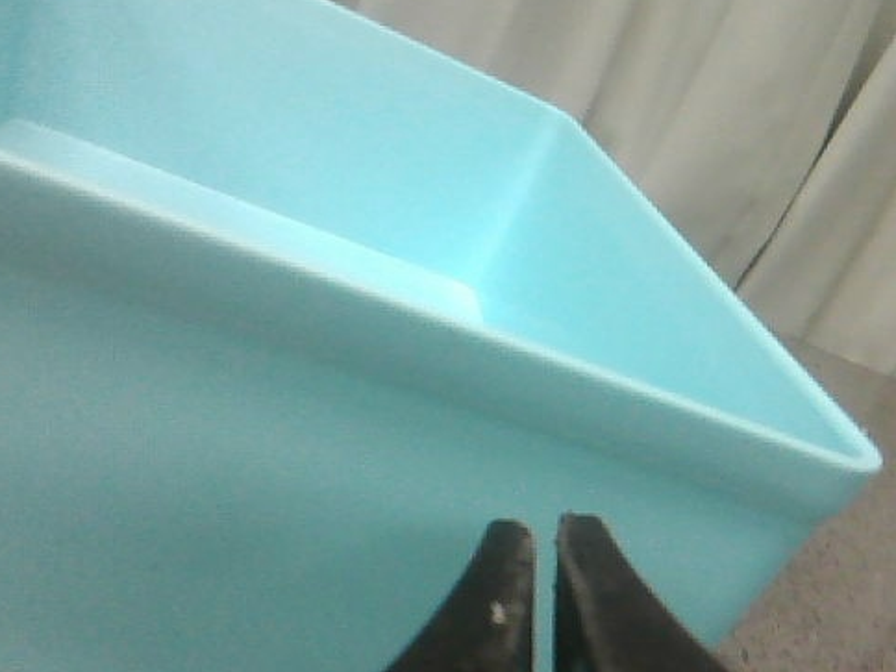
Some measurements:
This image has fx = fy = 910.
Operator: With respect to the gripper, is the blue box located at (506, 311) located on the left or on the right?
Robot: left
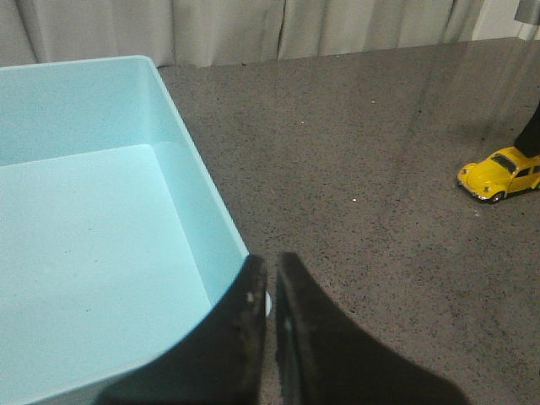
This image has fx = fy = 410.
Operator: With respect to the gripper, is the beetle located at (501, 173) located on the left or on the right?
Robot: right
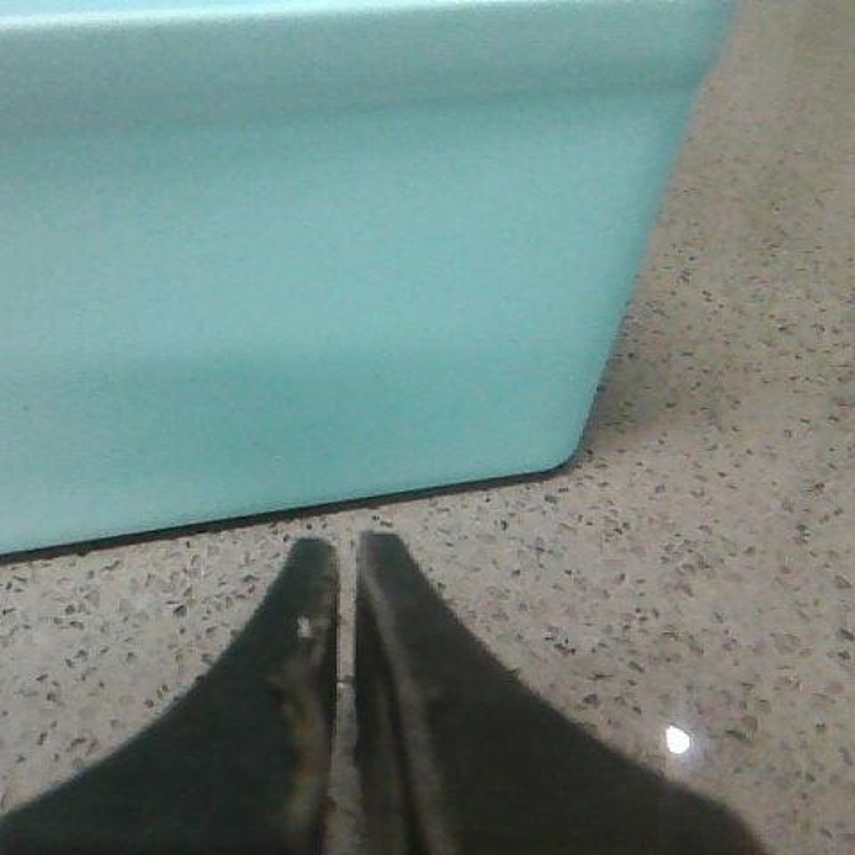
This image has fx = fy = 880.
Operator: With respect to the gripper, is the blue box located at (202, 287) located on the left or on the right?
Robot: left
